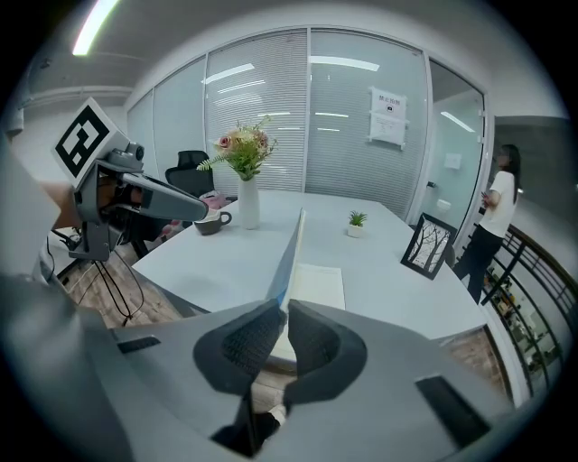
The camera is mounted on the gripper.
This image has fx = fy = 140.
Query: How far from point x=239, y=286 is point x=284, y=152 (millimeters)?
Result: 1182mm
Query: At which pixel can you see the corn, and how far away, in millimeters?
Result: No corn in view, so I can't say.
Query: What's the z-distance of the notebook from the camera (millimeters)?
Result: 271mm
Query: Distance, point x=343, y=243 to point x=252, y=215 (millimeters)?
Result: 316mm
